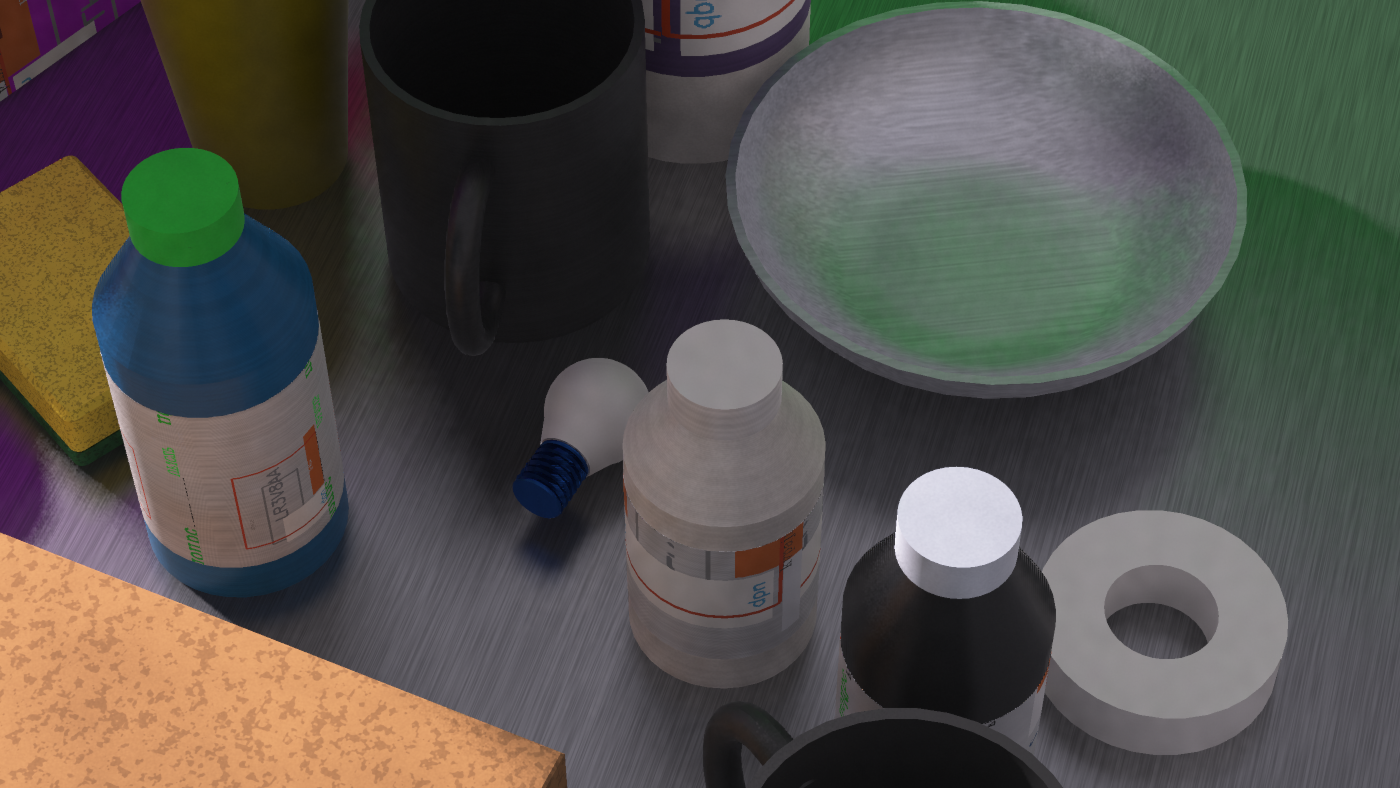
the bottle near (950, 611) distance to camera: 69.5 cm
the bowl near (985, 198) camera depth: 92.4 cm
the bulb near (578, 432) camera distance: 83.7 cm
